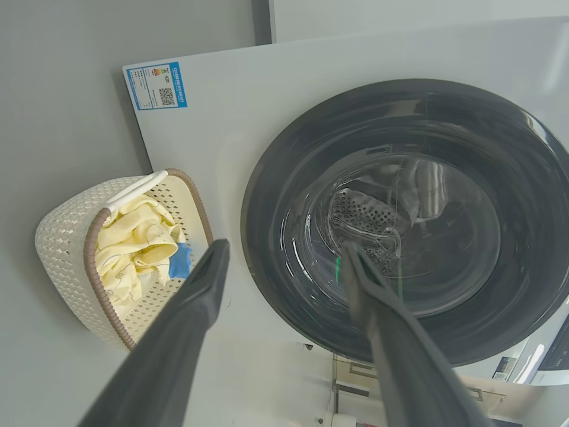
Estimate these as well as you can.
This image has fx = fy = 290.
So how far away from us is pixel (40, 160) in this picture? It's roughly 14.8 inches from the lens.
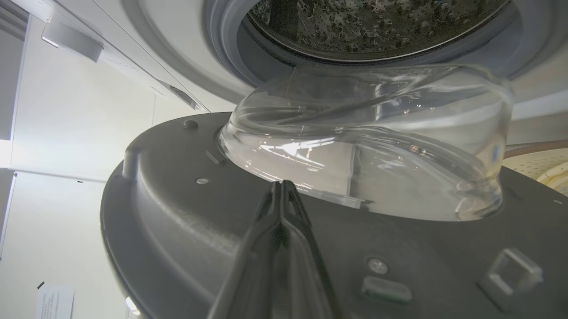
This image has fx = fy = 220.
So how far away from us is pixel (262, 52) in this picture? It's roughly 11.0 inches from the lens.
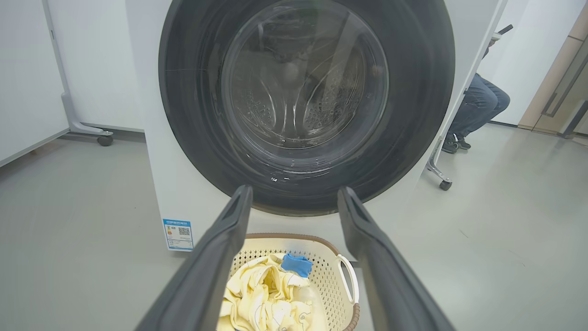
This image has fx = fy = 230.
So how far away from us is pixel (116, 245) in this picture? It's roughly 23.4 inches from the lens.
